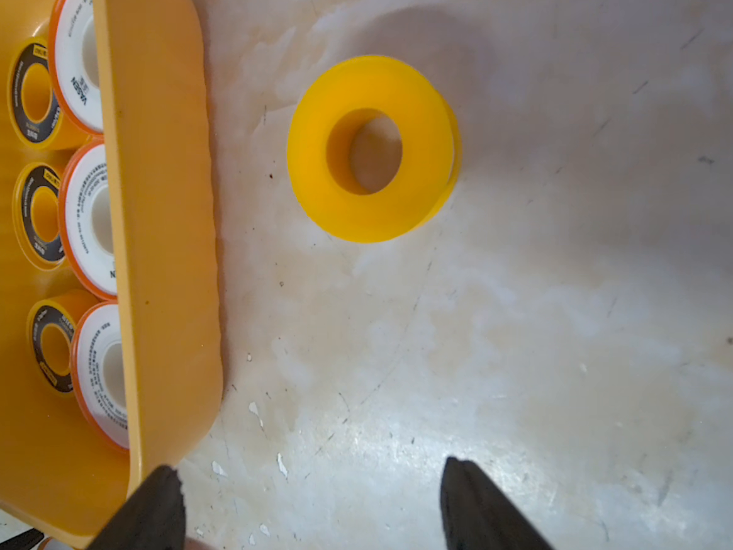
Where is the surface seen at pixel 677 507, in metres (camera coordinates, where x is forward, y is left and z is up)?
(0.154, -0.098, -0.069)

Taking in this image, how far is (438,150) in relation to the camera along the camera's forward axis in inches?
5.38

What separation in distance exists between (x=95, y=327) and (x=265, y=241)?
101mm

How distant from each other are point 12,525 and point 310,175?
0.370m

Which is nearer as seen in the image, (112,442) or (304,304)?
(304,304)

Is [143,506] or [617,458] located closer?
[143,506]

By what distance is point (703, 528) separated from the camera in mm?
153

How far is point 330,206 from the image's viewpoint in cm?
15.0

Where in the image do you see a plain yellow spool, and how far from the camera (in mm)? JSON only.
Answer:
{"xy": [369, 146], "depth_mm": 166}

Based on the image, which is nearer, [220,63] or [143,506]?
[143,506]

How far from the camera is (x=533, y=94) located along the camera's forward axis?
14.7 centimetres

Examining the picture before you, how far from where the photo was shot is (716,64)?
0.431 feet

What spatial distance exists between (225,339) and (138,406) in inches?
2.57

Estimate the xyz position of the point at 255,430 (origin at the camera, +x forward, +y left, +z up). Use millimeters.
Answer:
(209, 56, -71)

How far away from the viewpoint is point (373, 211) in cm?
14.6

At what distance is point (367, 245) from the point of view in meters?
0.175

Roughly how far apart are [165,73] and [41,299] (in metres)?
0.176

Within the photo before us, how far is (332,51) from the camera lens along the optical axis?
6.55 inches
